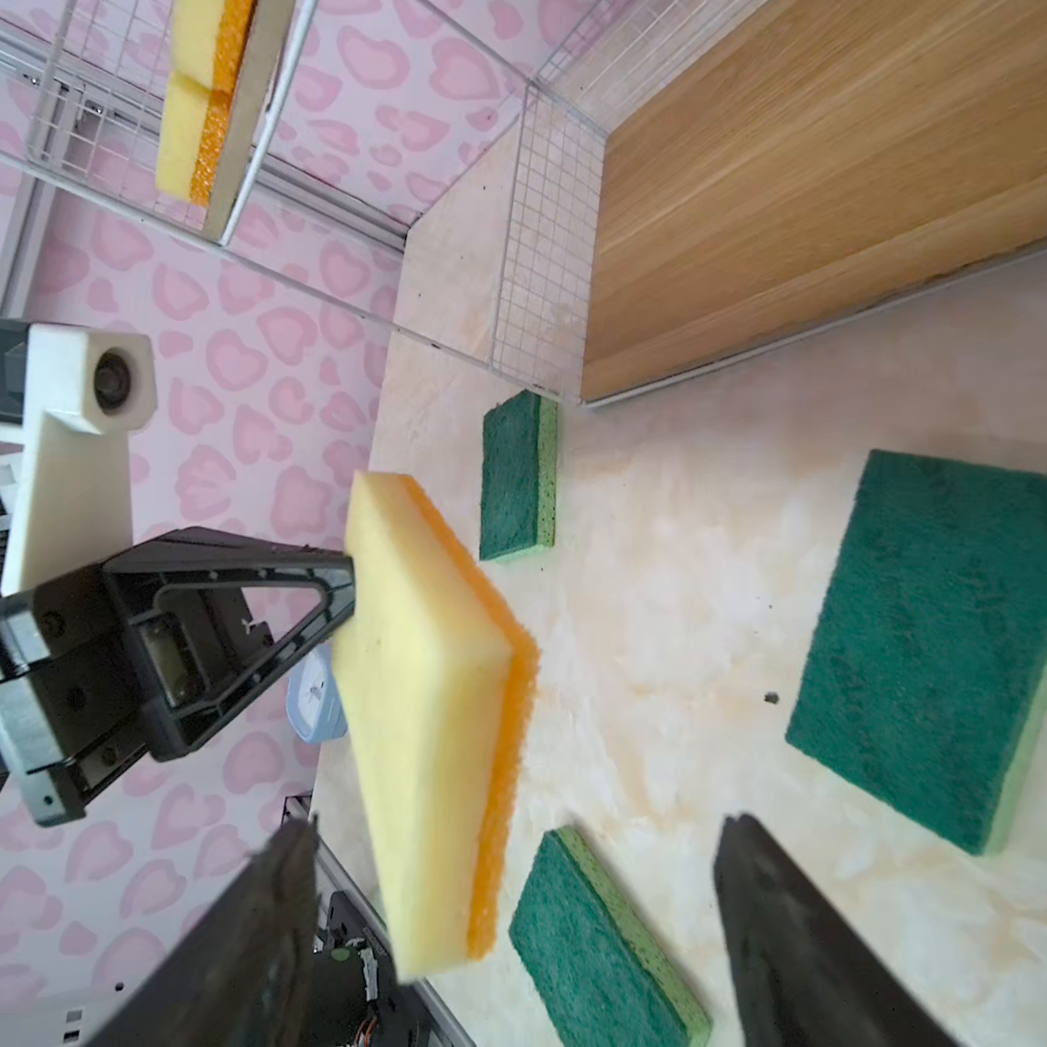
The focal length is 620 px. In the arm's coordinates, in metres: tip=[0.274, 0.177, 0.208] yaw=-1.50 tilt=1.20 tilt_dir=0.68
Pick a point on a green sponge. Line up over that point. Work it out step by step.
Green sponge: pixel (960, 576)
Spot straight below the gripper: (1000, 811)
Error right in the image ≈ 0.008 m (measured in the arm's xy plane; from this camera angle, the point appears left of the landing spot)
Error up in the image ≈ 0.068 m
Image right, in the arm's axes = (cos(yaw), sin(yaw)) = (cos(-1.50), sin(-1.50)) = (0.071, -0.997)
Image up, in the arm's axes = (-sin(yaw), cos(yaw)) = (0.997, 0.071)
Move = error right × image right + error up × image up = 0.008 × (0.071, -0.997) + 0.068 × (0.997, 0.071) = (0.068, -0.003) m
Goal = tip + move = (0.274, 0.177) + (0.068, -0.003) = (0.342, 0.174) m
Length of the move = √(0.068² + (-0.003)²) = 0.068 m
Lined up before moving (within 0.02 m)? 0.068 ≥ 0.02, so no
